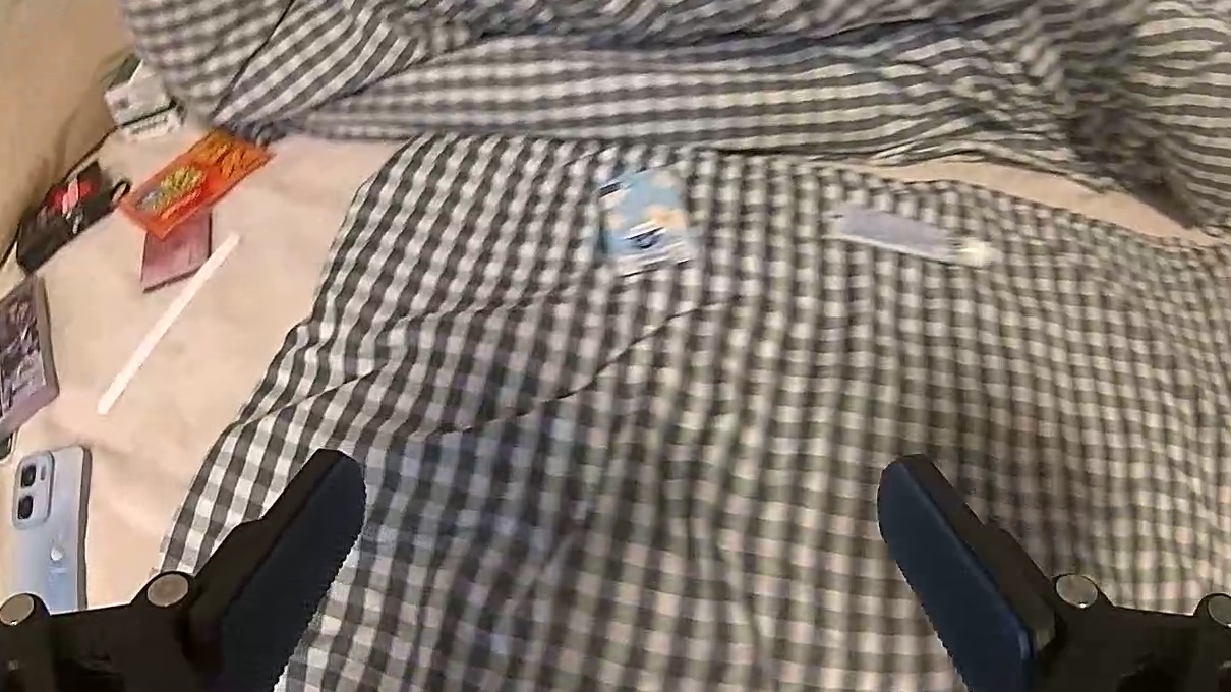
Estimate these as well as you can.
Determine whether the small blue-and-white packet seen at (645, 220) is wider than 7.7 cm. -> no
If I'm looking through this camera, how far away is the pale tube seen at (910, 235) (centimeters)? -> Estimated at 40.1 cm.
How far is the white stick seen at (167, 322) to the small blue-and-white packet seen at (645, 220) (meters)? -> Best guess: 0.355 m.
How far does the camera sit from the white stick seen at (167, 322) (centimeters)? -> Maybe 37.2 cm.
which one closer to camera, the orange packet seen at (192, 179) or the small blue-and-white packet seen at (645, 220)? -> That's the small blue-and-white packet.
